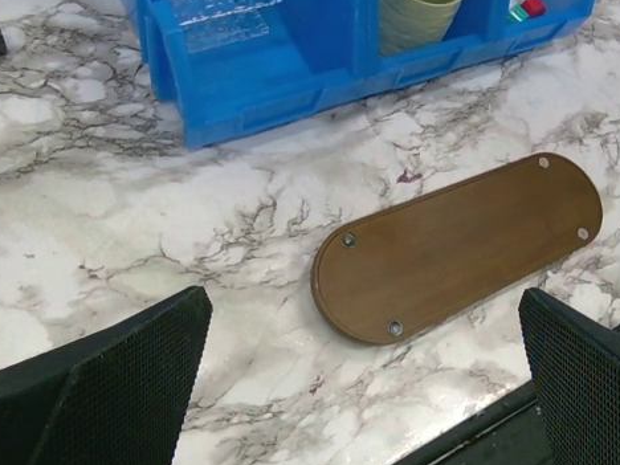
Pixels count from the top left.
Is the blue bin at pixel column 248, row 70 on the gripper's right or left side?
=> Left.
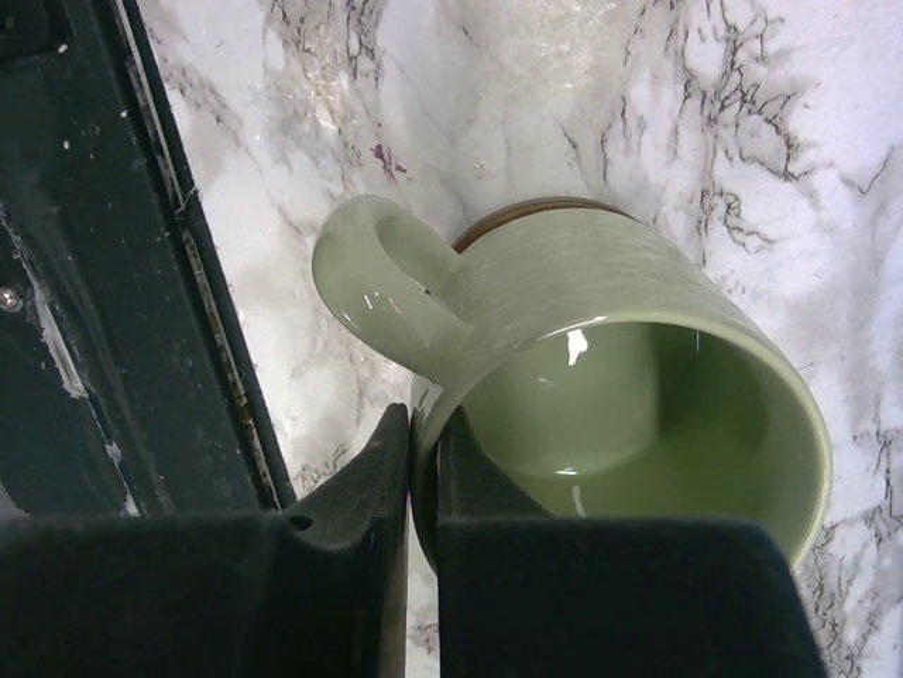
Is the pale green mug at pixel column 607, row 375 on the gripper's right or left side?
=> Right.
